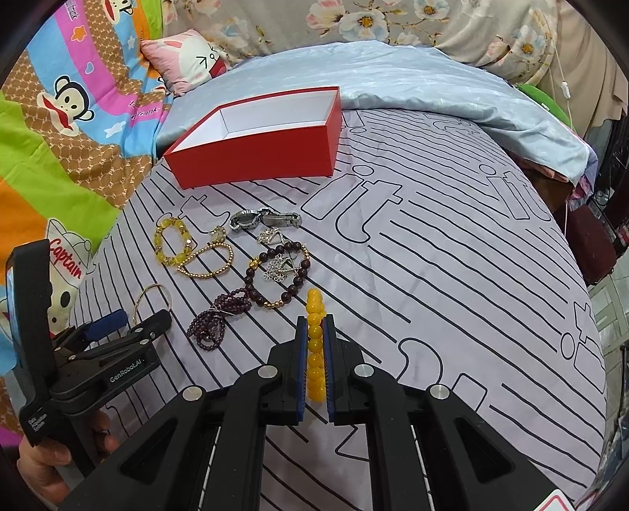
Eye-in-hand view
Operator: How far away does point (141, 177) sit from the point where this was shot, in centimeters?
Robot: Roughly 41.1 cm.
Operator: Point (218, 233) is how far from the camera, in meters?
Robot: Point (218, 233) sits about 0.242 m away.
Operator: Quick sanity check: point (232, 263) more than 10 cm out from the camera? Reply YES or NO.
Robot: YES
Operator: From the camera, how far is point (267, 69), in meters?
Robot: The camera is 0.655 m from point (267, 69).
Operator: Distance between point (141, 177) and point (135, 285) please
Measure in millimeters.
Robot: Around 336 mm.
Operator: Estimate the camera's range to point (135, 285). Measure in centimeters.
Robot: 22.4 cm, roughly.
